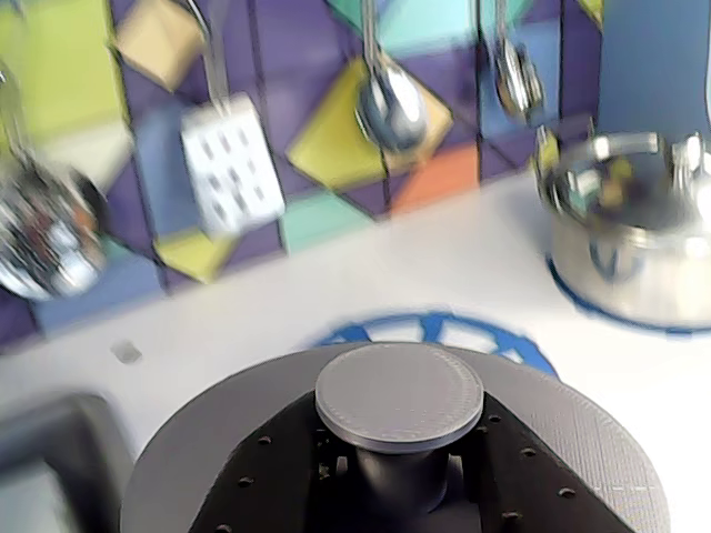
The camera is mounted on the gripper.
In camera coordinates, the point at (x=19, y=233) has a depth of 255 millimeters.
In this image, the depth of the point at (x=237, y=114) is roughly 289 millimeters.
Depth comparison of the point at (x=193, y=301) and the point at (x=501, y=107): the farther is the point at (x=501, y=107).
